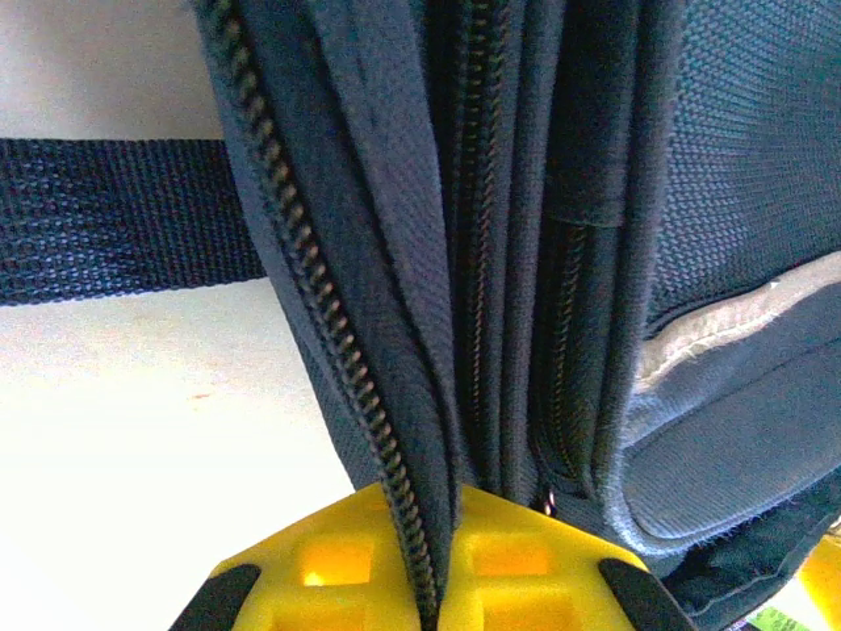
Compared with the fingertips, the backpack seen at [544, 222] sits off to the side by 2.2 cm right.
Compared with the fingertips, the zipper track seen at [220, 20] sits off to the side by 2.0 cm left.
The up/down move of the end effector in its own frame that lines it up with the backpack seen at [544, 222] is 4.3 cm up.
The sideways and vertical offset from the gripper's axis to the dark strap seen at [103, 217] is 5.8 cm left and 4.8 cm up.
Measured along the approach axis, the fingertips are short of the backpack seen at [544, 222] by 3.2 cm.
